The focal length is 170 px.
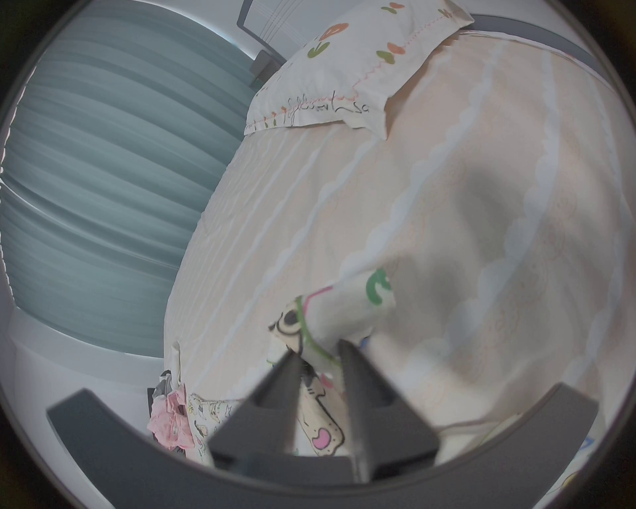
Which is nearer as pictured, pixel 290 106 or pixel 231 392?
pixel 231 392

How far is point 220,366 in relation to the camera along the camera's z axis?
0.223 m

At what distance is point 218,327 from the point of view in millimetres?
259

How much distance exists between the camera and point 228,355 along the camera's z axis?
0.701ft

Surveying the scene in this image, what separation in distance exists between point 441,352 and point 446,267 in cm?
4.7

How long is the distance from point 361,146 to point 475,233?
0.138 m

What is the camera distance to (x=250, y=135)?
2.061 feet

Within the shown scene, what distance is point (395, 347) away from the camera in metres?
0.089

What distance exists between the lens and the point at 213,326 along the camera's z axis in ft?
0.911

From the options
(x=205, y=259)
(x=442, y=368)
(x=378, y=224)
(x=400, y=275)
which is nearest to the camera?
(x=442, y=368)

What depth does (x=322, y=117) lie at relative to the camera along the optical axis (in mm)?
197

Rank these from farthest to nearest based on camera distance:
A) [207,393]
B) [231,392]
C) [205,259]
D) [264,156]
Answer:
[205,259] > [264,156] > [207,393] > [231,392]

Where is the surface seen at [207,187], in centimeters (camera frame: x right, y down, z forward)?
(-78.2, -47.9, 104.1)

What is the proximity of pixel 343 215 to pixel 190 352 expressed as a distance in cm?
52.1

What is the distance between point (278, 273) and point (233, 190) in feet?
1.365

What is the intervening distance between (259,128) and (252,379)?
26.66 inches

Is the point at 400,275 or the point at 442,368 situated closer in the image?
the point at 442,368

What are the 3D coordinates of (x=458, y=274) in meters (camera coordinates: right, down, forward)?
(0.078, 0.011, 0.078)

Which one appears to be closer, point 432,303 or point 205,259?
point 432,303

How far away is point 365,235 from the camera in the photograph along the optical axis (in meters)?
0.127

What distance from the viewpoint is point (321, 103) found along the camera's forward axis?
16.8 centimetres

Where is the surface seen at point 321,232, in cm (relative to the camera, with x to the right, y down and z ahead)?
(0.4, -2.0, 16.0)

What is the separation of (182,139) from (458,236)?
4.541 ft
